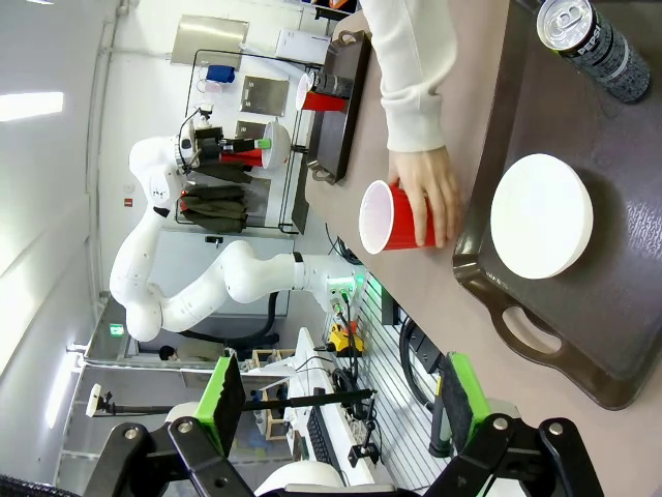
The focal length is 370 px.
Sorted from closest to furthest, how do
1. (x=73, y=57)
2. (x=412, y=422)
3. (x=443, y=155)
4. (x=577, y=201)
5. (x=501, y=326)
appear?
(x=577, y=201) < (x=501, y=326) < (x=443, y=155) < (x=412, y=422) < (x=73, y=57)

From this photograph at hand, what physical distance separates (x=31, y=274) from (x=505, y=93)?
3218 millimetres

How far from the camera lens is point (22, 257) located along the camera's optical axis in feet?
6.939

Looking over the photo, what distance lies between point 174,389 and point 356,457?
3.088 meters

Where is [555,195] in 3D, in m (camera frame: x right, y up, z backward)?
(0.194, 0.053, -0.281)

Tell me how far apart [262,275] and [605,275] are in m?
0.864

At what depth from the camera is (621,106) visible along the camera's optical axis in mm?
248

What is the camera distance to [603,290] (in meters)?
0.276

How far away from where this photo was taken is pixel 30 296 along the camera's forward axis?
2243mm

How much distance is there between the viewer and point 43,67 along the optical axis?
6.739 ft

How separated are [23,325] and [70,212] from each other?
1386mm

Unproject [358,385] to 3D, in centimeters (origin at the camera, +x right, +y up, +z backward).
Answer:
(8.0, -38.7, -107.2)

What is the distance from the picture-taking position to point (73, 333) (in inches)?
128.36

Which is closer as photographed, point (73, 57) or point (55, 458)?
point (55, 458)

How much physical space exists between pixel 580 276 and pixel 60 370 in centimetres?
392.5

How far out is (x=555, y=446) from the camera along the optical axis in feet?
0.256

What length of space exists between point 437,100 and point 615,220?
0.240m

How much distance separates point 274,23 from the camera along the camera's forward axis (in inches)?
152.26

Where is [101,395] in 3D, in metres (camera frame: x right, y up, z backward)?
(-0.465, -0.281, -0.621)

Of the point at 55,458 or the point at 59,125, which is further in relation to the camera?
the point at 59,125

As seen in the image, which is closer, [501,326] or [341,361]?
[501,326]

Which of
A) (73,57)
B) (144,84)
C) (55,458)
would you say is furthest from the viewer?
(144,84)

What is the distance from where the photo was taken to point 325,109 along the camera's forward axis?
2.981 feet
